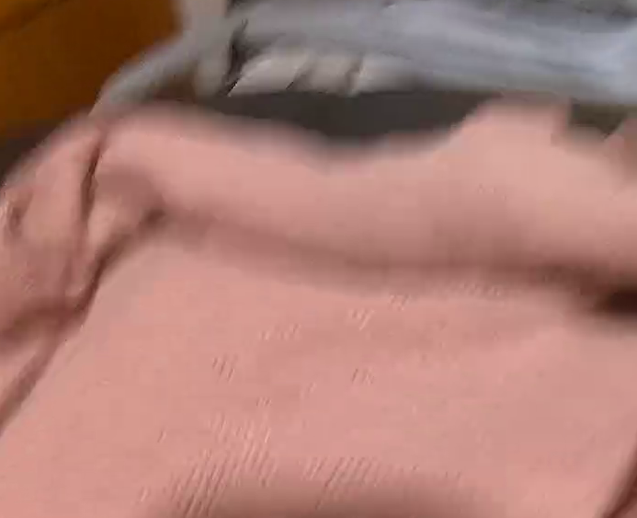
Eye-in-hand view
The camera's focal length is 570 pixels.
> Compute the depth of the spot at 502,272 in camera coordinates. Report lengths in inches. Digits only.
8.0
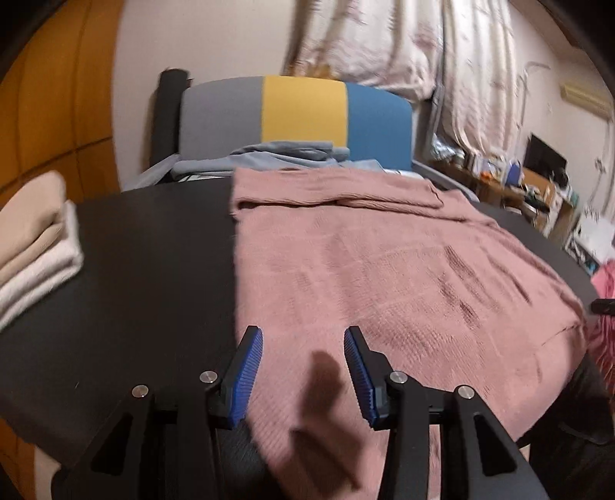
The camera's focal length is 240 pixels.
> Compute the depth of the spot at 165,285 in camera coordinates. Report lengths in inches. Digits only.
8.3
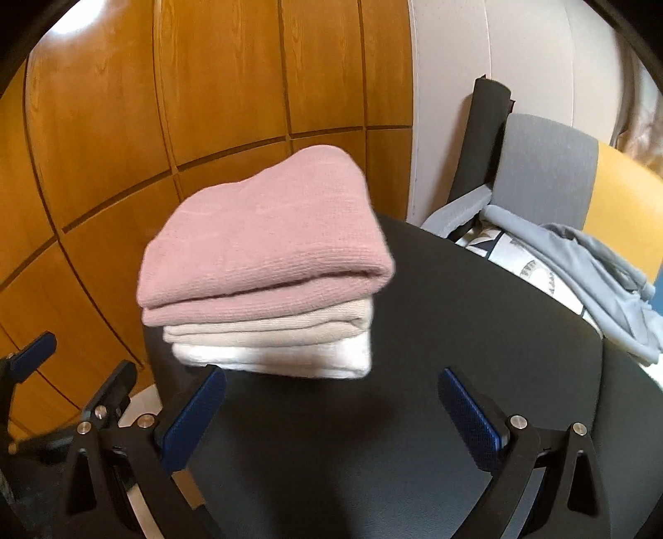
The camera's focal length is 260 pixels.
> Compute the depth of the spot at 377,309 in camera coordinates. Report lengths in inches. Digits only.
15.5
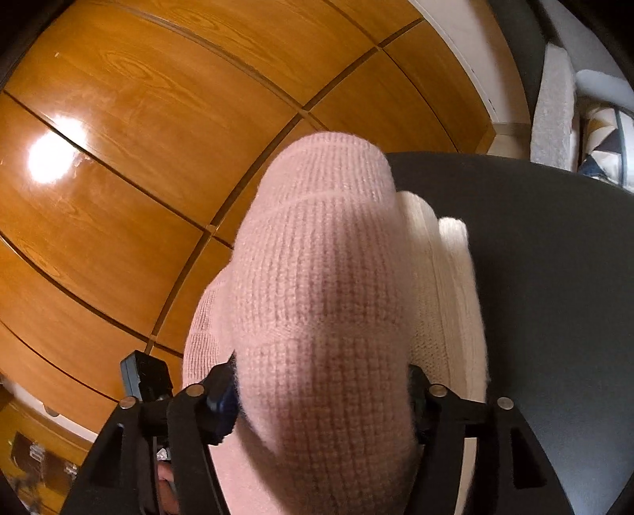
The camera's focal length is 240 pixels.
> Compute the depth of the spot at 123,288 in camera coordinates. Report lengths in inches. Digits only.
21.4
